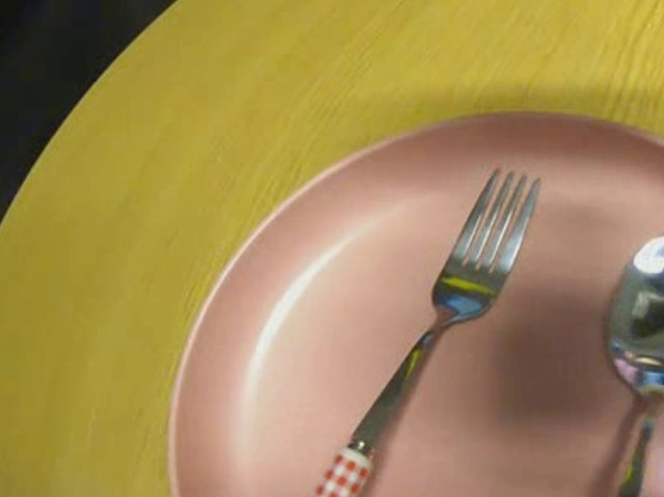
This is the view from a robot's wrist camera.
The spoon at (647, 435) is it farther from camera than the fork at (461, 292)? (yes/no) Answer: no
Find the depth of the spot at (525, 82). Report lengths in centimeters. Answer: Estimated at 22.4 cm.
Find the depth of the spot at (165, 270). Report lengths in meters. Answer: The spot at (165, 270) sits about 0.272 m away.
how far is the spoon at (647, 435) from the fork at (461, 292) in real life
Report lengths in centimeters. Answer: Straight line: 7.7 cm.
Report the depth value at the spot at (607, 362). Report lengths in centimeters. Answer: 14.2 cm.
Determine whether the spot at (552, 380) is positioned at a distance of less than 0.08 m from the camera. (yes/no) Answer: no
